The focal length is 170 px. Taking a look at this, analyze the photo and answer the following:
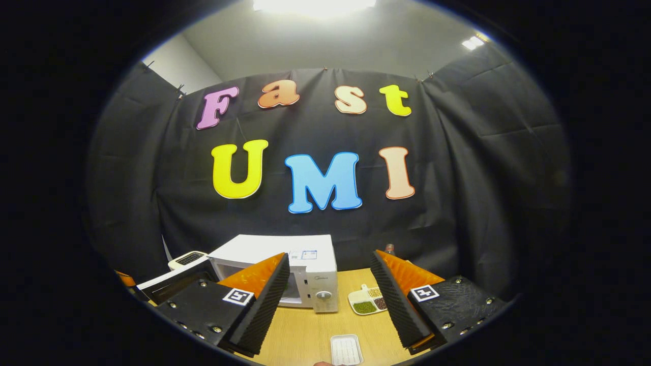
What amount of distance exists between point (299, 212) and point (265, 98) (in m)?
0.714

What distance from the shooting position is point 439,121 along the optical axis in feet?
2.542

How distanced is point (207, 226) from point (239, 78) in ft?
3.359

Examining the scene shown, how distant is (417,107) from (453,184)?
59.7cm

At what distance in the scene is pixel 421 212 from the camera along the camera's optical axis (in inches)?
30.36

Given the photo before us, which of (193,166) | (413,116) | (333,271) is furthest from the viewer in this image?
(413,116)

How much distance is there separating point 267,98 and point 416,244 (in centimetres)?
122.1

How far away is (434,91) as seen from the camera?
736mm

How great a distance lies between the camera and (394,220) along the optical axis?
2.508ft

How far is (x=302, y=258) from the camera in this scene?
0.431 metres

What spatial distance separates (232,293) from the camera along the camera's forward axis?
61 mm

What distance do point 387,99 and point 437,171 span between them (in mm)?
561

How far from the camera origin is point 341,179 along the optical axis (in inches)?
29.69

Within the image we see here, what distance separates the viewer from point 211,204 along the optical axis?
0.665 metres

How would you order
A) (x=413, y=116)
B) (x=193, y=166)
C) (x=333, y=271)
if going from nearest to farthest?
(x=333, y=271) → (x=193, y=166) → (x=413, y=116)

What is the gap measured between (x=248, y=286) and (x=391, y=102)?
1058 mm

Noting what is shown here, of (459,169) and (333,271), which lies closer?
(333,271)

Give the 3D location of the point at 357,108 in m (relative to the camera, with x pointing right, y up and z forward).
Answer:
(0.168, 0.479, 0.779)

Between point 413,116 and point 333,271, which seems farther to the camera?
point 413,116

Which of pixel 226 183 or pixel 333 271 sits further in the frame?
pixel 226 183

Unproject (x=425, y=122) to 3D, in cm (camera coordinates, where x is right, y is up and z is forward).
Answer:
(61.6, 44.9, 80.2)

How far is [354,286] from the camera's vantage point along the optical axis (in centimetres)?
54.6

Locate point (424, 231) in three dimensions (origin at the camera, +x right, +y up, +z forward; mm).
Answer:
(543, -283, 751)
